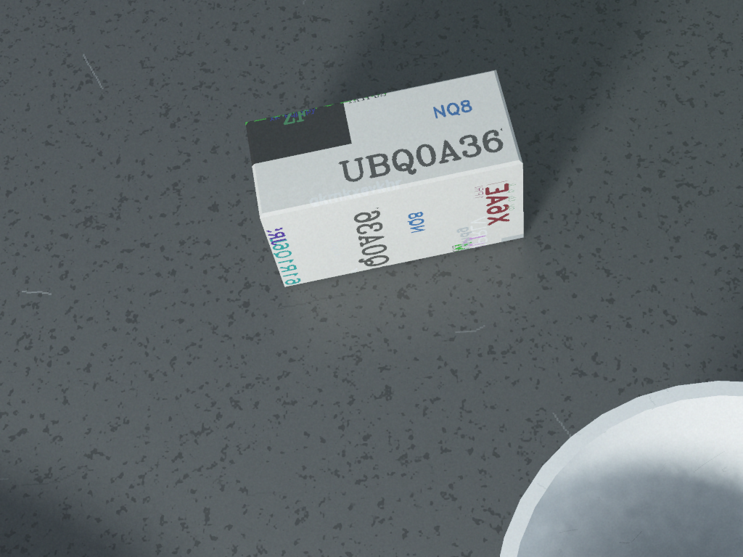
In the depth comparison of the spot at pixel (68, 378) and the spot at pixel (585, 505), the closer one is the spot at pixel (585, 505).
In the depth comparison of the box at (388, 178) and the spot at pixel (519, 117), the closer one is the box at (388, 178).
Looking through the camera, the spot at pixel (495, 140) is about 33.0 cm away.
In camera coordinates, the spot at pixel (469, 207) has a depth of 34.0 cm.
